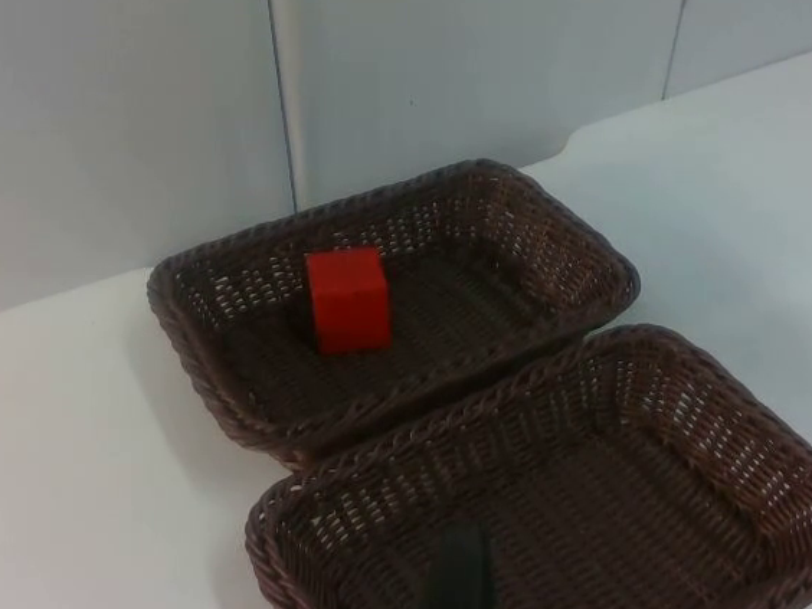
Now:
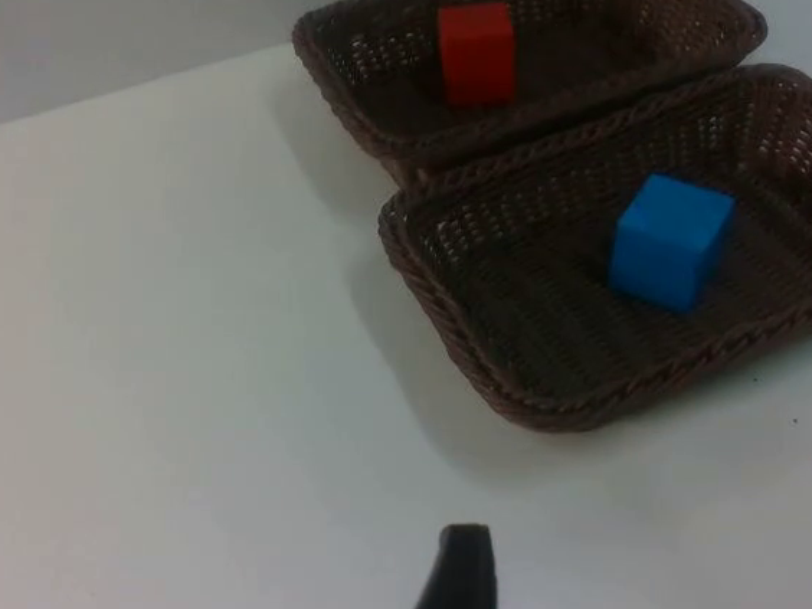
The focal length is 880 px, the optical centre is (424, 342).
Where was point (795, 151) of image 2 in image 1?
[678, 413]
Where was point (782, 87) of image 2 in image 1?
[660, 350]
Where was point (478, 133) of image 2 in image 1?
[355, 414]
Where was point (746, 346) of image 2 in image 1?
out of view
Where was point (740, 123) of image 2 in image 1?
[621, 382]
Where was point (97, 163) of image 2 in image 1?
out of view
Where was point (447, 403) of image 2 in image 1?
out of view
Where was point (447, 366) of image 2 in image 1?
out of view
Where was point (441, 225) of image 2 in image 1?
[317, 520]
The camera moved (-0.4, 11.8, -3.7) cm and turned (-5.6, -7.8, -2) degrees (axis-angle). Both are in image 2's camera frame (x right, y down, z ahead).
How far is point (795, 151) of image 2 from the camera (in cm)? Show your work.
Same point in image 1: (678, 413)
Lens distortion: small
Without the rotation = (678, 413) rotated by (5.6, 7.8, 2) degrees = (811, 340)
Shift in y = 340 - 151 = 189 px
Pixels from centre = 340 - 342 = -2 px
Depth = (focal length * move down - pixels from centre * move ahead) / shift = (880 * 11.8 - (-2) * (-3.7)) / 189 = (10384 - 7.4) / 189 = 10376.6 / 189 = 54.9 cm
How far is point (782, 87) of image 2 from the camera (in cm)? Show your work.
Same point in image 1: (660, 350)
Lens distortion: small
Without the rotation = (660, 350) rotated by (5.6, 7.8, 2) degrees = (796, 273)
Shift in y = 273 - 87 = 186 px
Pixels from centre = 273 - 342 = -69 px
Depth = (focal length * move down - pixels from centre * move ahead) / shift = (880 * 11.8 - (-69) * (-3.7)) / 186 = (10384 - 255.3) / 186 = 10128.7 / 186 = 54.5 cm
